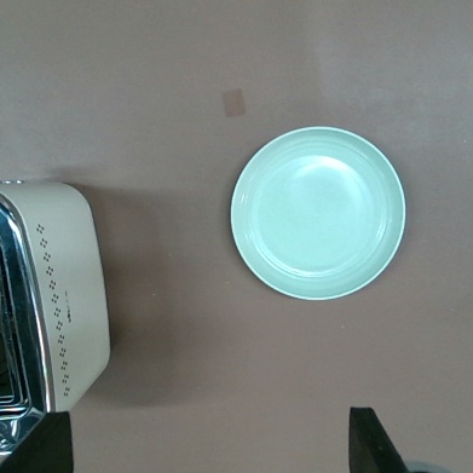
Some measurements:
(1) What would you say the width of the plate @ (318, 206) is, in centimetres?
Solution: ~19.9 centimeters
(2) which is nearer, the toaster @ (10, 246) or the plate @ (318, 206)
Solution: the toaster
